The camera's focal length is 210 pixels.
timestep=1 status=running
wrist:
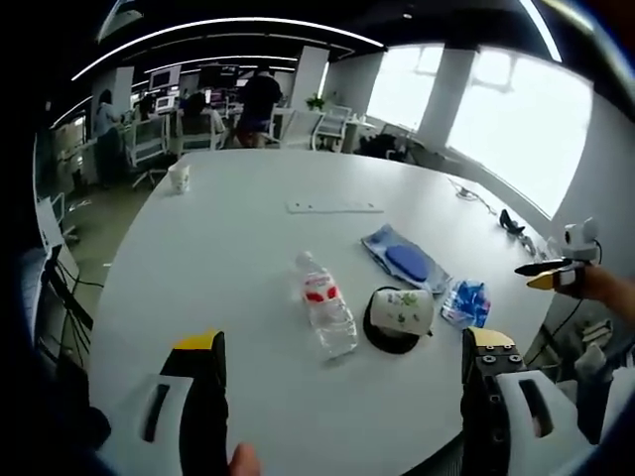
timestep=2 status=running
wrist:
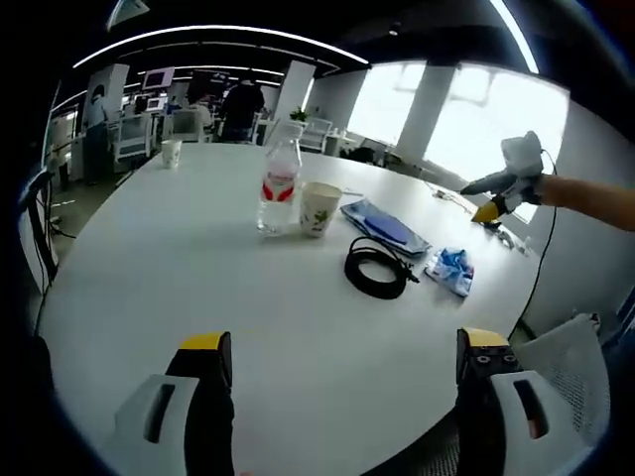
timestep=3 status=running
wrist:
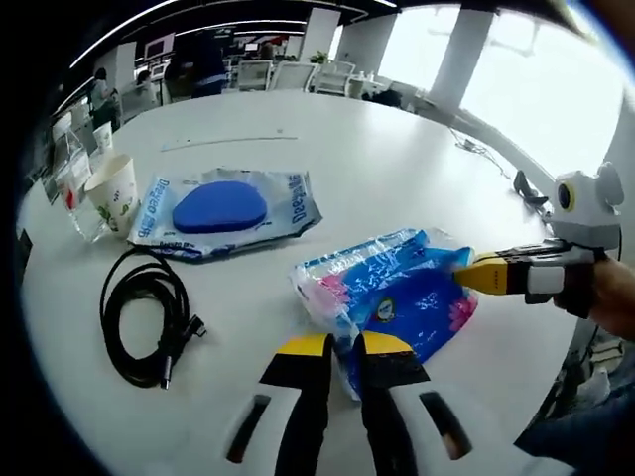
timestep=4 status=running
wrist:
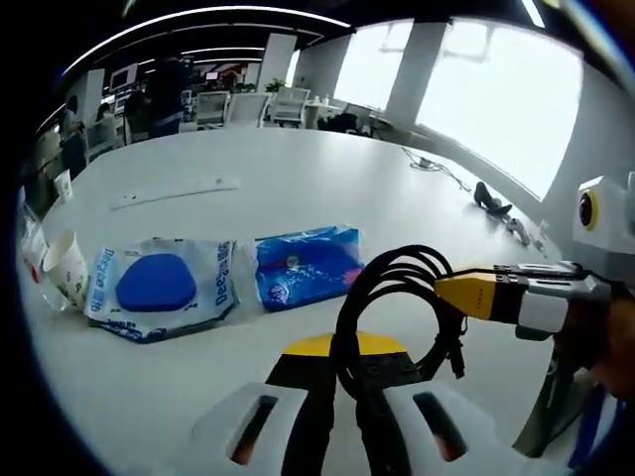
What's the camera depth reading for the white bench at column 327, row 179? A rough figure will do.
~47 centimeters.
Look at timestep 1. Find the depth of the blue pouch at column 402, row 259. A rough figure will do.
~45 centimeters.
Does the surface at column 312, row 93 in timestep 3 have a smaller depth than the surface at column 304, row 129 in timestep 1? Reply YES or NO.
NO.
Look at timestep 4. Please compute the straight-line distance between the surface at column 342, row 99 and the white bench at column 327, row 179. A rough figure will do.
~386 centimeters.
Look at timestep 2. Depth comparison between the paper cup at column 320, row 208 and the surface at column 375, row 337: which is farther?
The paper cup at column 320, row 208.
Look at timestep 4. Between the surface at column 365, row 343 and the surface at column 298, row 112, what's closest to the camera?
The surface at column 365, row 343.
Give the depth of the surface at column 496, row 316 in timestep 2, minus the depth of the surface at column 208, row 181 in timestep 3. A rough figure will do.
9 centimeters.
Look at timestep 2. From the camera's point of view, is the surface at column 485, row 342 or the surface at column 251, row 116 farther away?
The surface at column 251, row 116.
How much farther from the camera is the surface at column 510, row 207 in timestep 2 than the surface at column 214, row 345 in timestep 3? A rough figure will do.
13 centimeters.
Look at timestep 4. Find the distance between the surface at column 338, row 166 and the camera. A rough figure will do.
~55 centimeters.
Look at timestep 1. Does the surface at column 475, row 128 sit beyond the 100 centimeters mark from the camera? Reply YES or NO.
YES.
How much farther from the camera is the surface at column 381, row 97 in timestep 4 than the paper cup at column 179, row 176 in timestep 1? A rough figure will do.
212 centimeters.
